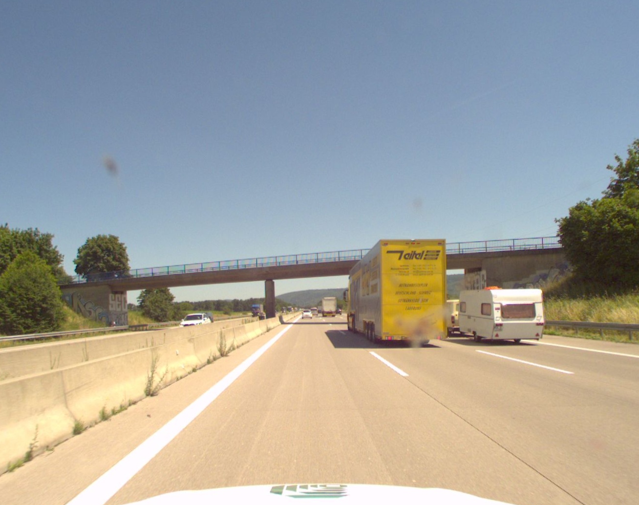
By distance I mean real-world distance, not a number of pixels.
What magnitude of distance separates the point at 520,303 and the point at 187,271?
50997 mm

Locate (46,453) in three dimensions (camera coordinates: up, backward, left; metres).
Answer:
(-2.15, -4.84, 2.98)

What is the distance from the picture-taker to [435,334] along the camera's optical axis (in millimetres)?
17001

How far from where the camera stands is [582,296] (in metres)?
34.4

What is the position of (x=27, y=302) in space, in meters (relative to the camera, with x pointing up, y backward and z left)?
(-4.50, -41.55, 26.42)

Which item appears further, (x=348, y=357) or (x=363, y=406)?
(x=348, y=357)

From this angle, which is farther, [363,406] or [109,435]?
[363,406]

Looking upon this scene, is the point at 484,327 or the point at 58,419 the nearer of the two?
the point at 58,419

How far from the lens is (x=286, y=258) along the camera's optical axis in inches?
2014

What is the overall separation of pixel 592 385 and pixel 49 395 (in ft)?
29.5

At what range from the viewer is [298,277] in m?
54.8

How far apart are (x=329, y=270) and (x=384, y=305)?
34.2 metres

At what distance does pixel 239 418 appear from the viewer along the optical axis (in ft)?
20.9

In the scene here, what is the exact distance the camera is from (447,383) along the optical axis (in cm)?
924

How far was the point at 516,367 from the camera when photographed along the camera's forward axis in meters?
11.7

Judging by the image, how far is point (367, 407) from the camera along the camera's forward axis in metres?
7.04

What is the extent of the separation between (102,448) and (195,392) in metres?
3.47

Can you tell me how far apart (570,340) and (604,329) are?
2763 millimetres

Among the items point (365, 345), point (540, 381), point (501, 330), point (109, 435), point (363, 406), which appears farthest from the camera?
point (365, 345)

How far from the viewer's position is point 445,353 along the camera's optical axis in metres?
15.3

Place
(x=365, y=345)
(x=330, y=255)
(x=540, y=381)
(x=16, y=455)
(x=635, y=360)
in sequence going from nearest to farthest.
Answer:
(x=16, y=455), (x=540, y=381), (x=635, y=360), (x=365, y=345), (x=330, y=255)

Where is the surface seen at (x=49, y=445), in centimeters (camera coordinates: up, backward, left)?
(-214, -504, 305)

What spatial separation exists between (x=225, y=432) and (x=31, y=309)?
4454 cm
